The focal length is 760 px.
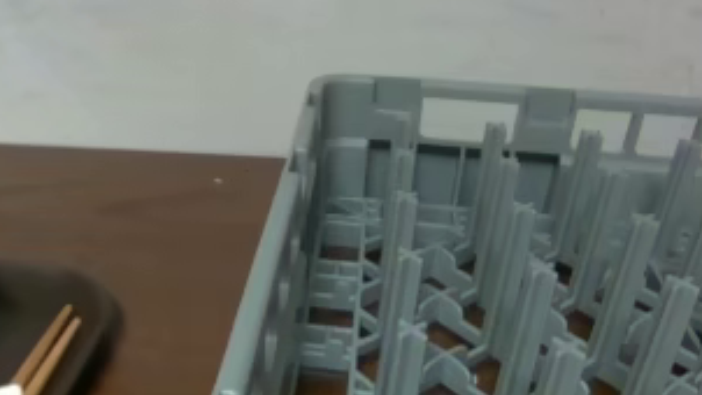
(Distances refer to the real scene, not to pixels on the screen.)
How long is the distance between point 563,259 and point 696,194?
0.080 meters

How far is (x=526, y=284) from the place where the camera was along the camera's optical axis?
0.357 metres

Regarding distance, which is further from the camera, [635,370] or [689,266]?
[689,266]

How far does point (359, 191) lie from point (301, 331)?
0.149 meters

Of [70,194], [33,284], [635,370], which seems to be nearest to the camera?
[635,370]

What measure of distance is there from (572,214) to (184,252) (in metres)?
0.240

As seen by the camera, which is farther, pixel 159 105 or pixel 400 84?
pixel 159 105

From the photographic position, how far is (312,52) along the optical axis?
579 mm

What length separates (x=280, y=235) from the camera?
296 mm

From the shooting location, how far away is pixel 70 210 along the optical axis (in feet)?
1.667

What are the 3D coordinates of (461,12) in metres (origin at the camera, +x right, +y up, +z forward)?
(0.077, 0.132, 0.572)

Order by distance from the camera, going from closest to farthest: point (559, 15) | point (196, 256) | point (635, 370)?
point (635, 370)
point (196, 256)
point (559, 15)

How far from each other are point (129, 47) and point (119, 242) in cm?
17.4

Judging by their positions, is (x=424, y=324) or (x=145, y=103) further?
(x=145, y=103)

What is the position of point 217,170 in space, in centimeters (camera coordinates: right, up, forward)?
(-10.4, 2.0, 58.0)

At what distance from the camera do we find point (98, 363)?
36.6 cm

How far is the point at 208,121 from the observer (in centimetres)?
59.7

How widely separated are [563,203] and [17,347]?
1.095 feet

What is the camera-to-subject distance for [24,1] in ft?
1.807

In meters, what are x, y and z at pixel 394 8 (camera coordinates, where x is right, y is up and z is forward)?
(0.029, 0.136, 0.568)

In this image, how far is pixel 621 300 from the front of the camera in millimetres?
393

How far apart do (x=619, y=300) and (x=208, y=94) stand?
1.114 feet

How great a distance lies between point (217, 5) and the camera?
560 millimetres
